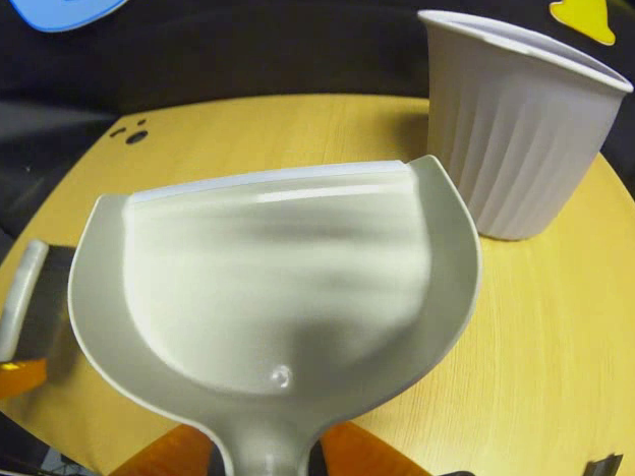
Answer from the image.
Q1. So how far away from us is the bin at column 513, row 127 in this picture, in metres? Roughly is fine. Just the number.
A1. 0.19

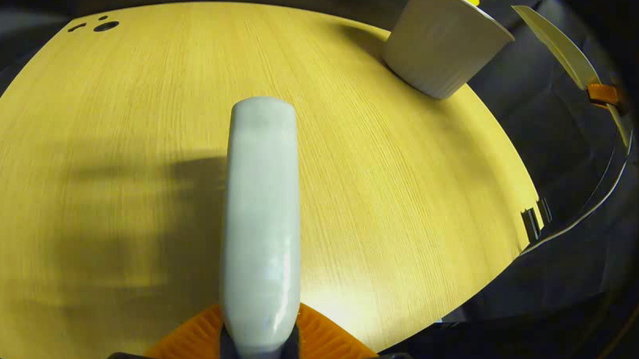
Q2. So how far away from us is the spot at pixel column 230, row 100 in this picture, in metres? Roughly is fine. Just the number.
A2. 0.27

